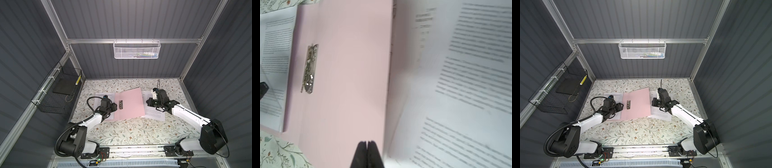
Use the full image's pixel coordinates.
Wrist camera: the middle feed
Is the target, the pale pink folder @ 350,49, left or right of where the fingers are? That's left.
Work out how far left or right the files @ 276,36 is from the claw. 25.7cm to the left to line up with the files @ 276,36.
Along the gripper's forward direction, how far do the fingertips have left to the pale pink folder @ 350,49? 17.8cm from the fingertips.
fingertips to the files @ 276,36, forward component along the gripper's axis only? That'd be 36.4cm.
